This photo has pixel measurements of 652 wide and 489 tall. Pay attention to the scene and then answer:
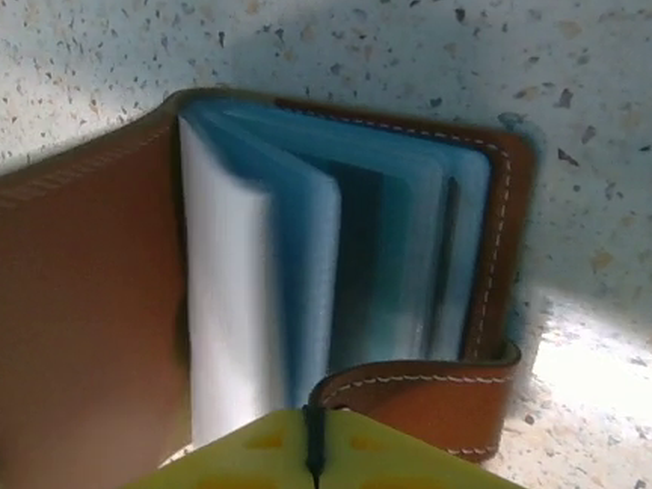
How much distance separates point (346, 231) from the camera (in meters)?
0.121

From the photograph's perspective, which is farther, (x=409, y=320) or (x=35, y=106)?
(x=35, y=106)

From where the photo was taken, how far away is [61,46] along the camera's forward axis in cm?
17.5

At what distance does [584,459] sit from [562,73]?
7.5 cm

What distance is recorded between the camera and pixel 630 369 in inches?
4.27

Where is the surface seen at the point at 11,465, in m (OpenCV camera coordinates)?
(-0.050, 0.035, 0.094)

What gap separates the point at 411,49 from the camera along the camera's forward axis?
11.4cm

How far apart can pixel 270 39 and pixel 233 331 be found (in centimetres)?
6.5

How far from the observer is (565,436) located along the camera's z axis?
120mm

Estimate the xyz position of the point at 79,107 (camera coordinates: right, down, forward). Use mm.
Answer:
(-76, -42, 179)

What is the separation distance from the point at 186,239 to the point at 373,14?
0.061 m

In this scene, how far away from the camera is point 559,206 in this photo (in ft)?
0.351

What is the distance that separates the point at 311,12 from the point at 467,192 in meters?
0.051

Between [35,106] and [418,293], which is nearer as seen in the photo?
[418,293]

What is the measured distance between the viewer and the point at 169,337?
13.2cm

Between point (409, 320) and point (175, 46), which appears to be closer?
point (409, 320)

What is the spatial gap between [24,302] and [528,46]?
0.303ft

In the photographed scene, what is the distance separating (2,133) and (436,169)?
17.3 centimetres

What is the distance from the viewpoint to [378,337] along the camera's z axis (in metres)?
0.126

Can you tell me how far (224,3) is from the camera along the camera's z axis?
13.6 cm

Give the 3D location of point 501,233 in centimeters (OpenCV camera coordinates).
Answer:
(3.3, -0.2, 11.2)

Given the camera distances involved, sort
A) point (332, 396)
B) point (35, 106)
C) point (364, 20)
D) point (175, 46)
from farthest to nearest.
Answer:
1. point (35, 106)
2. point (175, 46)
3. point (364, 20)
4. point (332, 396)

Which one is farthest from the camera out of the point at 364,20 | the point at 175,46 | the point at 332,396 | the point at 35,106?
the point at 35,106
